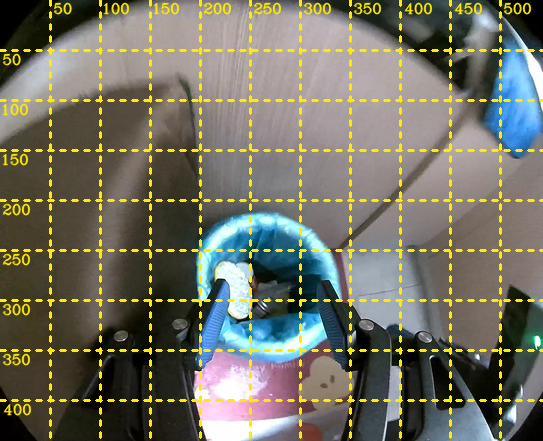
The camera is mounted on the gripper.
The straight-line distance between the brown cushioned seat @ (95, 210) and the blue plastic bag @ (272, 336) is 27 cm.
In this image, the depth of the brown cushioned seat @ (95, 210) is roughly 9 cm.
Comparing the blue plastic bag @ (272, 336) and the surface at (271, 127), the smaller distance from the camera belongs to the surface at (271, 127).
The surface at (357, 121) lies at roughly 22 cm from the camera.
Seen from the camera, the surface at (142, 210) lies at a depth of 12 cm.
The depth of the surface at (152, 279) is 13 cm.
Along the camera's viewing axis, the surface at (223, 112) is 20 cm out.
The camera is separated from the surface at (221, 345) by 26 cm.
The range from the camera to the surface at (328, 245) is 56 cm.
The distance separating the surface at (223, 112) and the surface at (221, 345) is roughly 30 cm.
